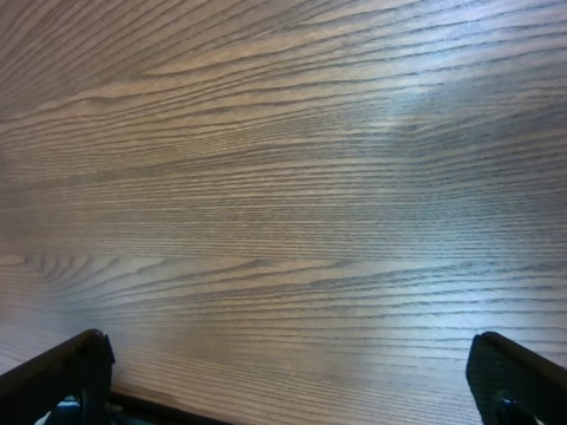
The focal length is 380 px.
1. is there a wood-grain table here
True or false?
True
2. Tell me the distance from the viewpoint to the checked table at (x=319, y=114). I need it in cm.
Not visible
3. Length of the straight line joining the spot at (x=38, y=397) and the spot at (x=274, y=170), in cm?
22.5
